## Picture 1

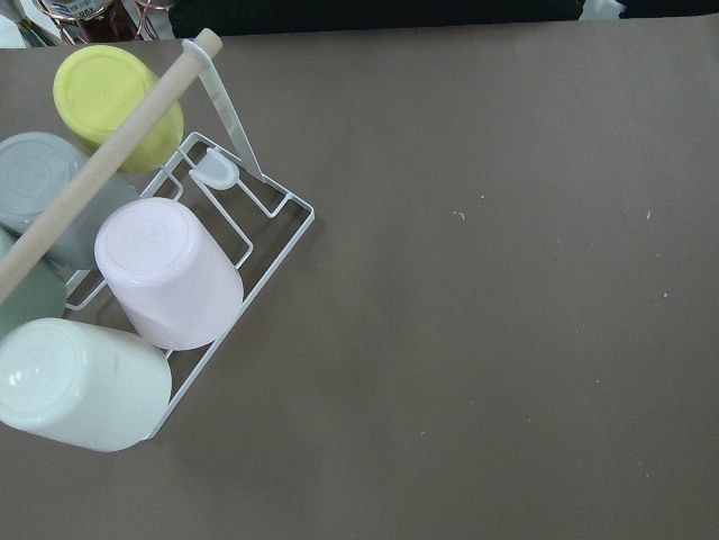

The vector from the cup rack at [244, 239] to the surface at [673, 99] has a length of 0.413 m.
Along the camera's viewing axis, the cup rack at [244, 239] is 0.409 m out.
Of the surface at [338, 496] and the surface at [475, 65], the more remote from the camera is the surface at [475, 65].
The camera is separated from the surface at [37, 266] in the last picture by 0.316 m.
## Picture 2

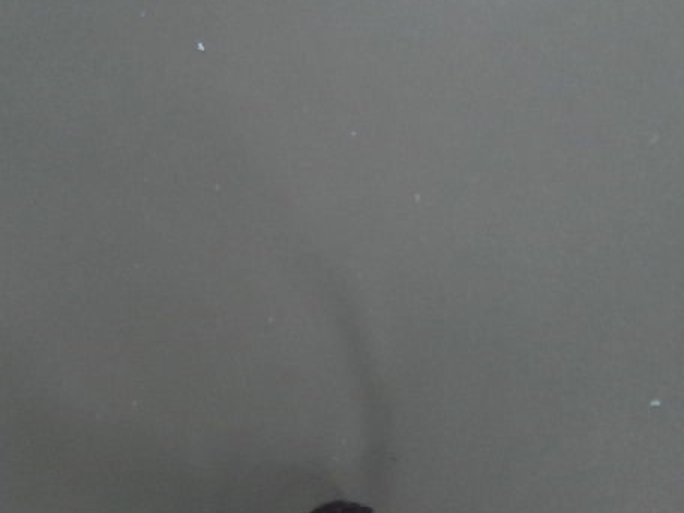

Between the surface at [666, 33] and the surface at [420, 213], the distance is 0.084 m.
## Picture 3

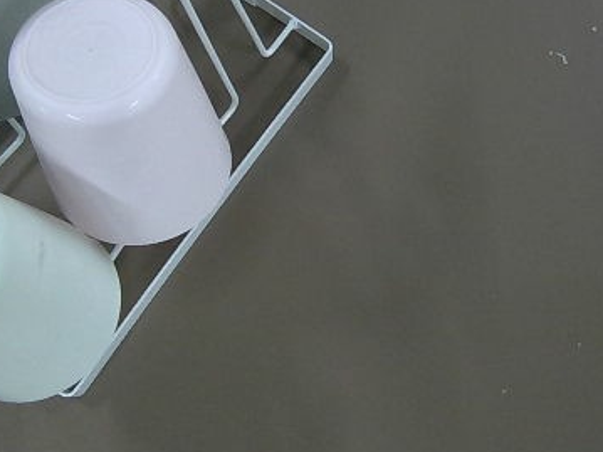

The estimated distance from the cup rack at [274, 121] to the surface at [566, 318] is 0.183 m.
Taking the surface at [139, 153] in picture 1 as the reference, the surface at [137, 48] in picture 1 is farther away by 0.137 m.
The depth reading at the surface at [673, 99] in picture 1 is 0.485 m.
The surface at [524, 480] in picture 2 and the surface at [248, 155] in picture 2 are 0.106 m apart.
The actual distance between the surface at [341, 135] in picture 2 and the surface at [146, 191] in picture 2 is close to 0.052 m.
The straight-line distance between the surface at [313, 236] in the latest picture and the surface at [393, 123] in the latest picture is 0.075 m.
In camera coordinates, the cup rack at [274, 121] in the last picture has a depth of 0.417 m.
